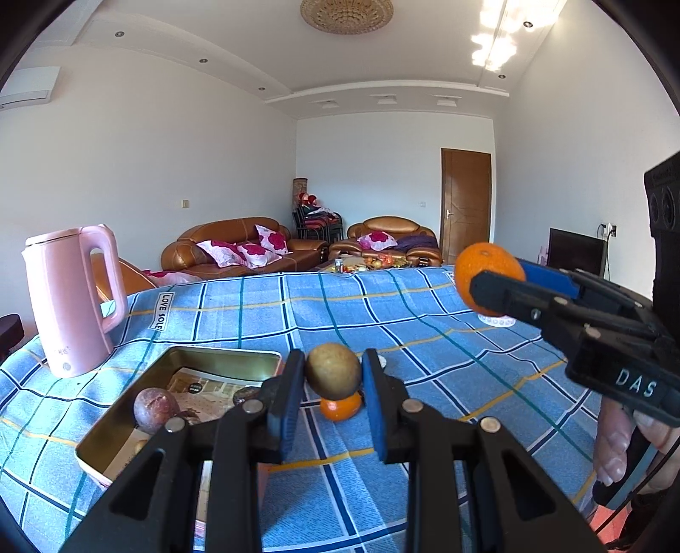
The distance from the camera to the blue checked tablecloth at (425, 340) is 0.38 meters.
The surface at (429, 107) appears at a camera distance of 3.27 meters.
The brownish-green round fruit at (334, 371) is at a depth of 0.11 meters.
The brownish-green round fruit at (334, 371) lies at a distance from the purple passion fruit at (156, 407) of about 0.18 meters.
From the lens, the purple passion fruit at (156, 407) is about 0.17 meters away.
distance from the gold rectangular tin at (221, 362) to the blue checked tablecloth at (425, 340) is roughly 0.29 meters
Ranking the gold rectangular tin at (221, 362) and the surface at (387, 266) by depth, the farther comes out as the surface at (387, 266).
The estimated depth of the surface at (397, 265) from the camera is 2.23 meters.
